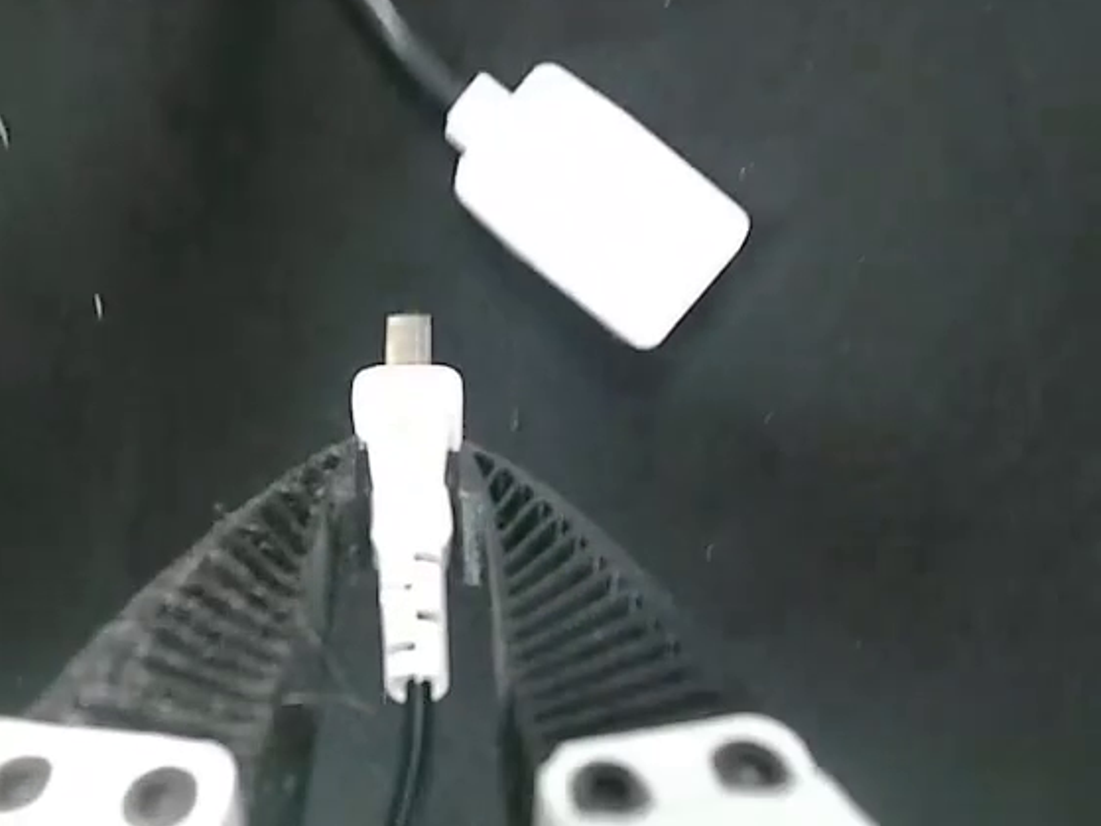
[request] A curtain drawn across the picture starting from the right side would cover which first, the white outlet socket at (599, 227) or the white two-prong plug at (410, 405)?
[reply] The white outlet socket.
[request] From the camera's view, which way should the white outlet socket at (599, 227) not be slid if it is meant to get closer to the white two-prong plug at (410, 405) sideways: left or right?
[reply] Right.
